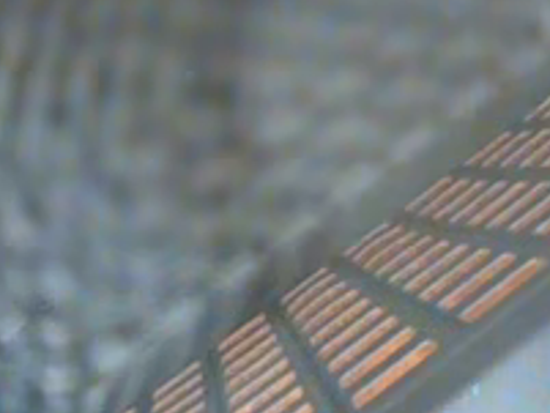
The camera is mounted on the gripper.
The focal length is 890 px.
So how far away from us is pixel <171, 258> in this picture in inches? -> 17.5
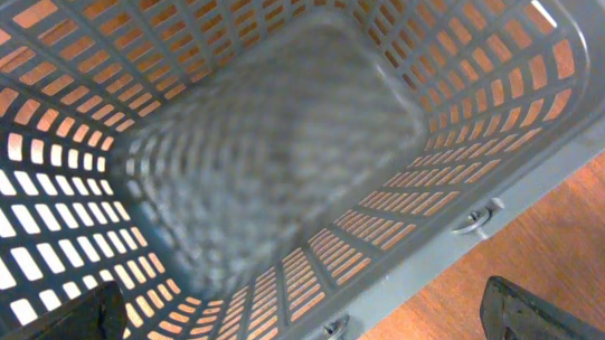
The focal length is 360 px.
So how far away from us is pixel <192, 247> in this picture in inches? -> 17.1
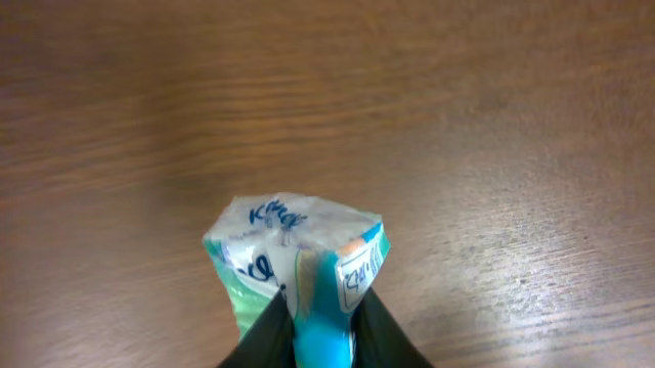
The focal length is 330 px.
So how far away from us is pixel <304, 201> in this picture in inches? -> 4.1
